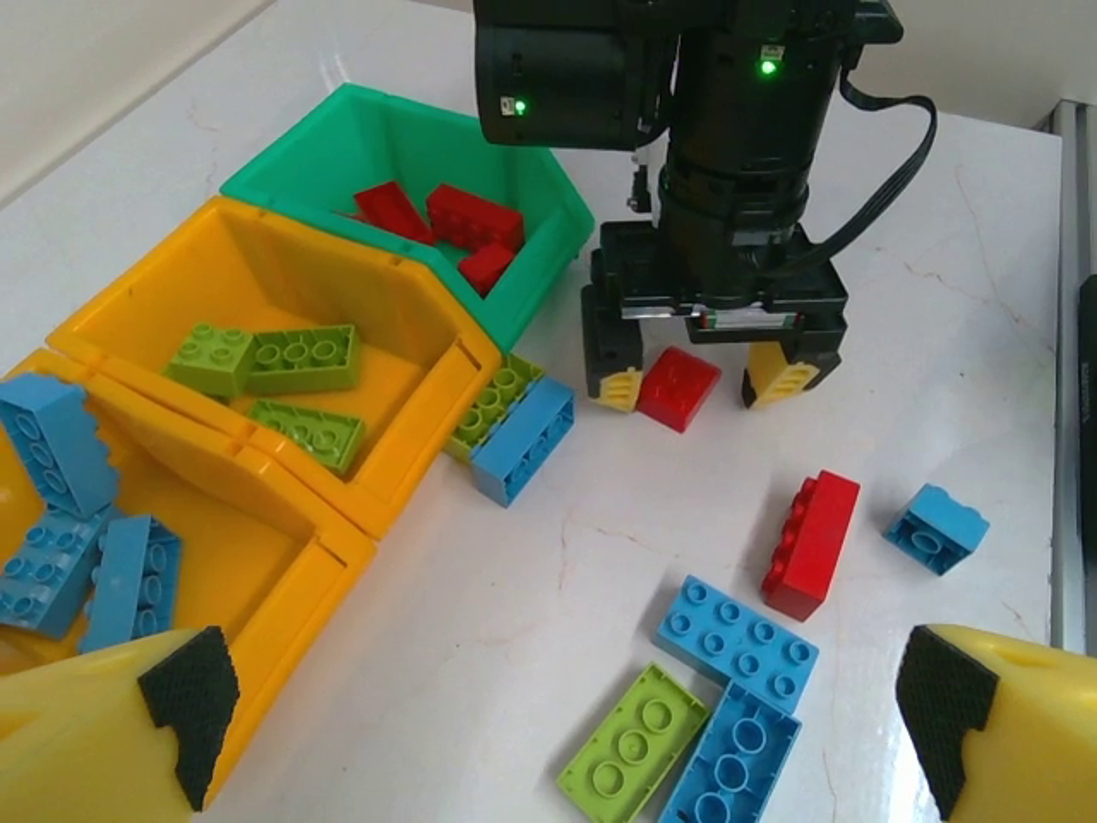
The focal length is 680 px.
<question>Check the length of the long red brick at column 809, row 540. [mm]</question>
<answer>I'd say 69 mm.</answer>
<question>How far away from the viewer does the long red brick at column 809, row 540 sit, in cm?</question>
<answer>About 30.2 cm.</answer>
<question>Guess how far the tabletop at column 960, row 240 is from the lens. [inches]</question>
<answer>I'd estimate 17.7 in.</answer>
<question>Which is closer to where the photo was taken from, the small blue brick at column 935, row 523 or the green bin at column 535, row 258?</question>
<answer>The closer one is the small blue brick.</answer>
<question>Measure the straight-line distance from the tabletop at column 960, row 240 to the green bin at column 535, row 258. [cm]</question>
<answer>It's about 29.3 cm.</answer>
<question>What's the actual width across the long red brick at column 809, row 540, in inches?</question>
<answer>1.0 in, roughly.</answer>
